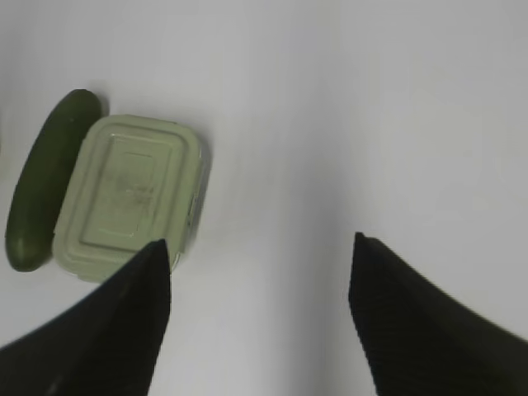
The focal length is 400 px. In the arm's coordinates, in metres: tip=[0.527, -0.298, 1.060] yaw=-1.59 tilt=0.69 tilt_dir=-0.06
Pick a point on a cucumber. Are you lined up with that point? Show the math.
Cucumber: pixel (45, 176)
Going straight down, the gripper lands at: (246, 285)
Offset right in the picture ≈ -0.177 m
Offset up in the picture ≈ 0.093 m
Picture right, in the arm's axes = (cos(yaw), sin(yaw)) = (cos(-1.59), sin(-1.59)) = (-0.019, -1.000)
Picture up, in the arm's axes = (-sin(yaw), cos(yaw)) = (1.000, -0.019)
Move = offset right × picture right + offset up × picture up = -0.177 × (-0.019, -1.000) + 0.093 × (1.000, -0.019) = (0.096, 0.175) m
New position = tip + move = (0.527, -0.298) + (0.096, 0.175) = (0.623, -0.123) m
Distance to move = √(0.096² + 0.175²) = 0.200 m
Lined up (within 0.02 m)? 0.200 ≥ 0.02, so no
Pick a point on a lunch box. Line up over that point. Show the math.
Lunch box: pixel (128, 199)
Going straight down, the gripper lands at: (246, 285)
Offset right in the picture ≈ -0.099 m
Offset up in the picture ≈ 0.069 m
Picture right, in the arm's axes = (cos(yaw), sin(yaw)) = (cos(-1.59), sin(-1.59)) = (-0.019, -1.000)
Picture up, in the arm's axes = (-sin(yaw), cos(yaw)) = (1.000, -0.019)
Move = offset right × picture right + offset up × picture up = -0.099 × (-0.019, -1.000) + 0.069 × (1.000, -0.019) = (0.071, 0.098) m
New position = tip + move = (0.527, -0.298) + (0.071, 0.098) = (0.598, -0.200) m
Distance to move = √(0.071² + 0.098²) = 0.121 m
Lined up before the move (within 0.02 m)? 0.121 ≥ 0.02, so no
